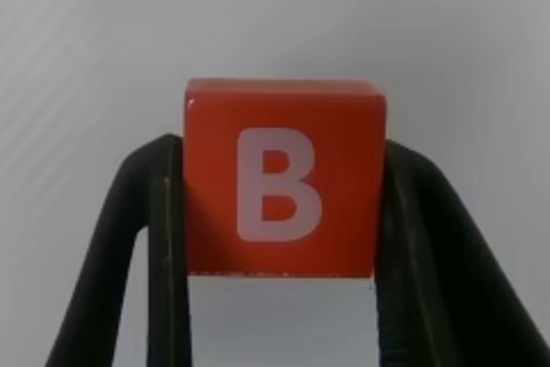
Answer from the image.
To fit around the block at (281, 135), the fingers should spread 3 cm.
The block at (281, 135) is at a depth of 11 cm.
